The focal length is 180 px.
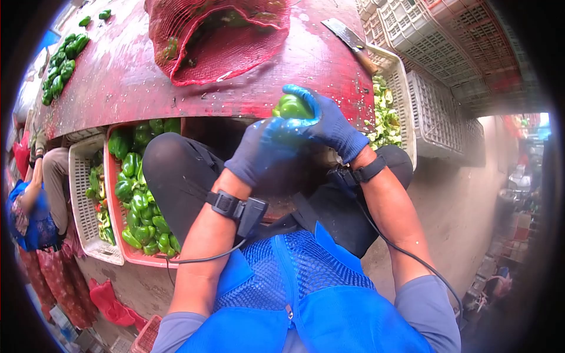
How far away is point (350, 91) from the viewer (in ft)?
1.405

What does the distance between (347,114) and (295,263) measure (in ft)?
1.249

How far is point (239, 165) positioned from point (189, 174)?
100 mm

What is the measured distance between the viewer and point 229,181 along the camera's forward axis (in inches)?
11.44

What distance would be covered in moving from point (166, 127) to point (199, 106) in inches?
6.82

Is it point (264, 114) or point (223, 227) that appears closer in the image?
point (223, 227)

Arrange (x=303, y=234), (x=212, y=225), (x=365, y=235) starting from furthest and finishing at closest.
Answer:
(x=365, y=235) → (x=303, y=234) → (x=212, y=225)

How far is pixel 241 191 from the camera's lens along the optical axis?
0.303 meters

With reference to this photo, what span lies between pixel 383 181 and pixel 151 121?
24.90 inches

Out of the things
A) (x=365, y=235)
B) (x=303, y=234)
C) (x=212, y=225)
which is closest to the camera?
(x=212, y=225)

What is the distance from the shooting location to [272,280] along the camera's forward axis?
0.254 metres

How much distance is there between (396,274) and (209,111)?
1.701ft

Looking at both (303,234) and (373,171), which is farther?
(303,234)

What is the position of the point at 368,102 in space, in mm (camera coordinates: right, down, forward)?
(251, -220, 433)

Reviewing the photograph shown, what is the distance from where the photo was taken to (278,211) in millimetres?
764

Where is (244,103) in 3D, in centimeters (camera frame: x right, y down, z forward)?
(-8.3, -18.4, 40.0)

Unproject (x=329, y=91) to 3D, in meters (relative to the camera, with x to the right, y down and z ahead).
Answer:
(0.131, -0.232, 0.420)

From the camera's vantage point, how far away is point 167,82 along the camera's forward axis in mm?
364

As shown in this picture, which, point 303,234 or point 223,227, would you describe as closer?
point 223,227

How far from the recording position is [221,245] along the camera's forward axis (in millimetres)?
277

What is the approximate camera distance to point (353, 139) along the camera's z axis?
28.6cm

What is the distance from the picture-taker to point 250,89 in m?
0.400

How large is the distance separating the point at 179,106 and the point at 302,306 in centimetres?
48.0
